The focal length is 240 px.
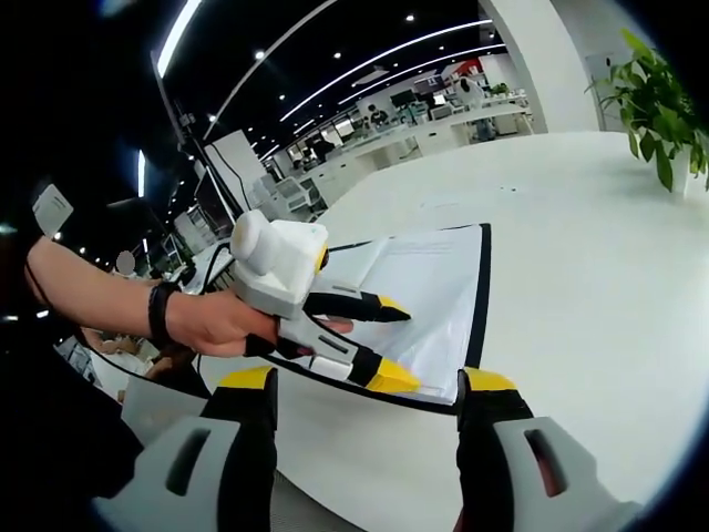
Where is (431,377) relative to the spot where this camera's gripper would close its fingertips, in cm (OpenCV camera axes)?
(6.1, 4.0, 7.5)

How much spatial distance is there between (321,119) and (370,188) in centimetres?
527.3

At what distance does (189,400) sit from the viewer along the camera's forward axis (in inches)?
11.27

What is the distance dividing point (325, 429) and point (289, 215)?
3.679m

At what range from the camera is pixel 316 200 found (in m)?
3.260

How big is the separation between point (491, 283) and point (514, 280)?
3.2 centimetres

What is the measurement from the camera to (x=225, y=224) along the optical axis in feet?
2.019

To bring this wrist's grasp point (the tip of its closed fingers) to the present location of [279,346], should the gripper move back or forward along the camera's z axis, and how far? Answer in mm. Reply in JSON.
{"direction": "forward", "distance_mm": 57}

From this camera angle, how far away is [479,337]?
221 mm

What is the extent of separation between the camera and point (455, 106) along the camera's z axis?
331.9 centimetres

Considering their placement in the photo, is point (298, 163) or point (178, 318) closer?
point (178, 318)

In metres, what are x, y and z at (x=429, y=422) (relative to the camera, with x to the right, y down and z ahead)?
(0.061, 0.140, 0.177)

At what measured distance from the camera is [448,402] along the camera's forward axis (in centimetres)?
18.1

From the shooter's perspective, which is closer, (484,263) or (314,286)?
(314,286)

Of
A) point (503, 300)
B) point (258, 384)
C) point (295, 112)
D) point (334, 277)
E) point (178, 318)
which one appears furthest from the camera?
point (295, 112)

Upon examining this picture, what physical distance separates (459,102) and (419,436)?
4.791 meters

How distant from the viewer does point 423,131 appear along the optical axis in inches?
80.72

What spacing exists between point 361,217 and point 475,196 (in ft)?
1.097

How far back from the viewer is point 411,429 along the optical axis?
0.179 metres

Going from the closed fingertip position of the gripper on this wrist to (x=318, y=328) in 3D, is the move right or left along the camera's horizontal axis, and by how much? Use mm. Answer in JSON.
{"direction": "left", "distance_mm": 41}

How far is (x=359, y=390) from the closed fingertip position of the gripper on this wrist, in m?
0.137

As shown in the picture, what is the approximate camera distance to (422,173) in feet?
2.554

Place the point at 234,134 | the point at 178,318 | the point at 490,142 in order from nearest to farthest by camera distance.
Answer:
the point at 178,318
the point at 490,142
the point at 234,134

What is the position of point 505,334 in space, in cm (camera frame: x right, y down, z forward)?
(14.9, 6.6, 20.7)

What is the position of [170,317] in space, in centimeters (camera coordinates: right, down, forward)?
(-18.6, 4.5, 16.5)

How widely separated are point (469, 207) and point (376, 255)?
222mm

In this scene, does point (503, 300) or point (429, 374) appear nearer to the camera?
point (429, 374)
